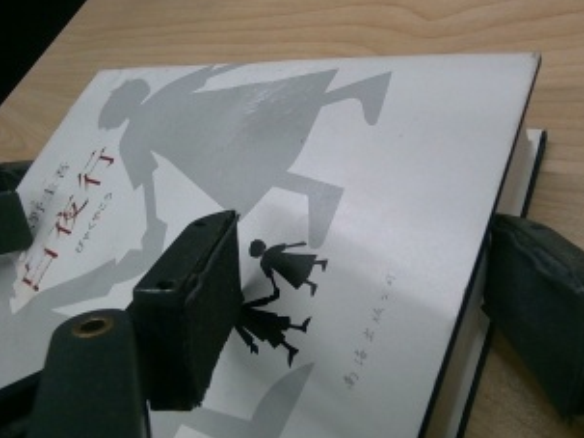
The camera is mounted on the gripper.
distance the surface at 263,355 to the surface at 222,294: 18 millimetres.
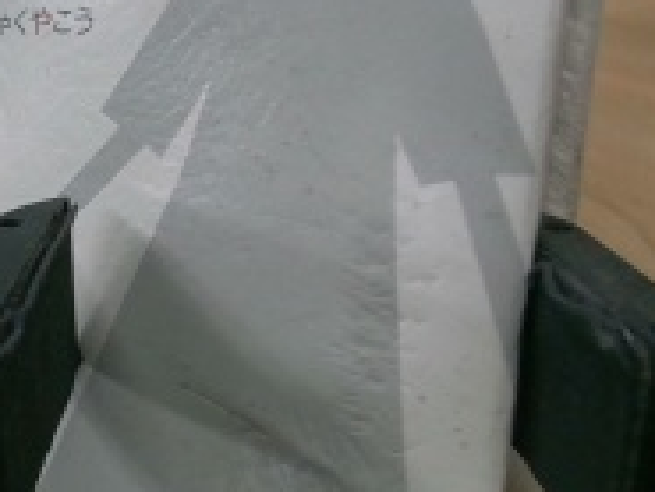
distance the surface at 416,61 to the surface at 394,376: 37 millimetres.
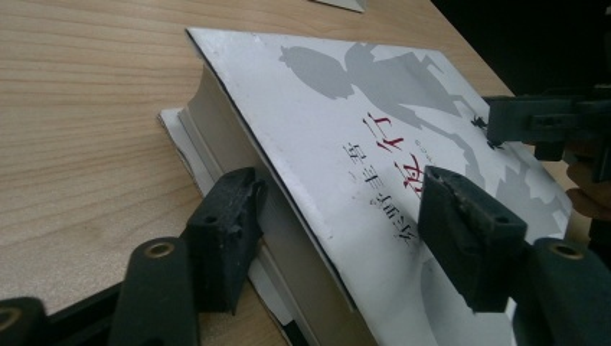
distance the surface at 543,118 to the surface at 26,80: 249 millimetres.
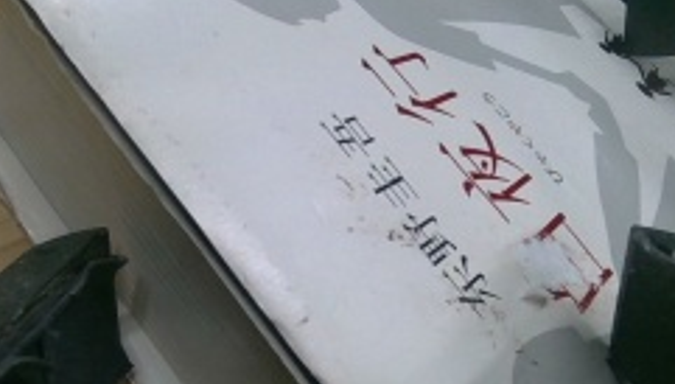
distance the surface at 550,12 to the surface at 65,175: 146 millimetres.
